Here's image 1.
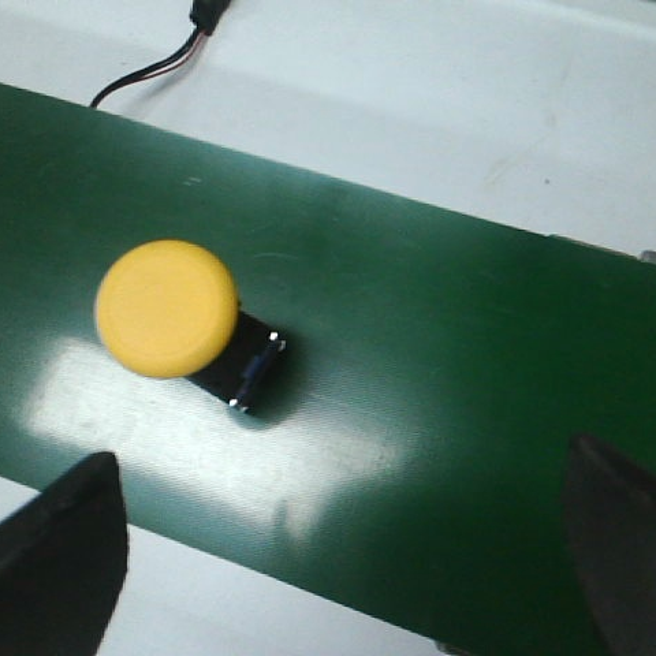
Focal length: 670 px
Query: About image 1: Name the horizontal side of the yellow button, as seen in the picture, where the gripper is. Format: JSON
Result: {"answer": "right"}
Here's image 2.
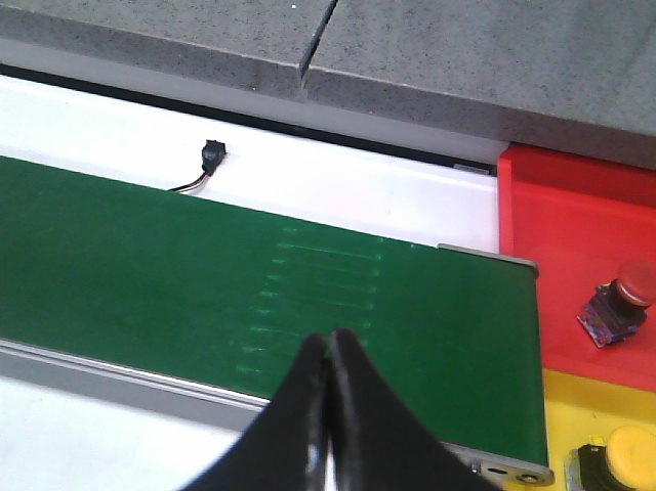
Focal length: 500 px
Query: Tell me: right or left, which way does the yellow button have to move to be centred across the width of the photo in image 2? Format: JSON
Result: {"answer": "left"}
